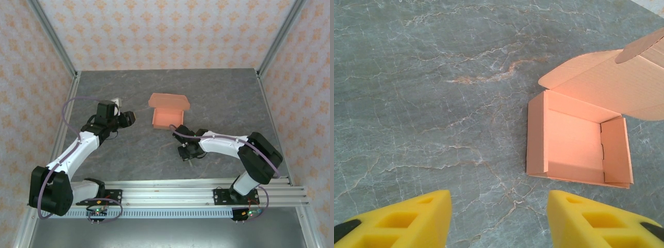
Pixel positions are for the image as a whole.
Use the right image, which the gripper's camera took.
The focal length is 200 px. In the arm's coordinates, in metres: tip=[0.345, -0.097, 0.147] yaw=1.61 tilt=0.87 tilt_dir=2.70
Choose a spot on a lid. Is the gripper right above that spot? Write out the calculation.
Lid: pixel (602, 77)
Going straight down, the gripper lands at: (438, 192)
Offset right in the image ≈ 0.143 m
Offset up in the image ≈ 0.113 m
Image right, in the arm's axes = (cos(yaw), sin(yaw)) = (cos(1.61), sin(1.61)) = (-0.039, 0.999)
Image up, in the arm's axes = (-sin(yaw), cos(yaw)) = (-0.999, -0.039)
Move = offset right * image right + offset up * image up = 0.143 * (-0.039, 0.999) + 0.113 * (-0.999, -0.039) = (-0.118, 0.138) m
Target = tip + move = (0.345, -0.097) + (-0.118, 0.138) = (0.227, 0.041) m
Distance to move = sqrt((-0.118)^2 + 0.138^2) = 0.182 m
Lined up (within 0.02 m)? 0.182 >= 0.02, so no
